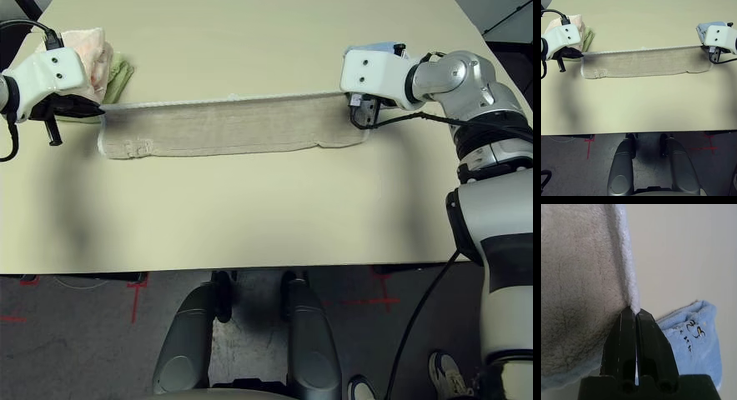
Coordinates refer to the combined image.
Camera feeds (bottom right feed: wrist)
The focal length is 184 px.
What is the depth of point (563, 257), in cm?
12.3
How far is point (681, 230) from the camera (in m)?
0.228
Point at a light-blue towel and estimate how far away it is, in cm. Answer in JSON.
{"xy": [696, 336], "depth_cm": 18.9}
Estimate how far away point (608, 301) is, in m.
0.142
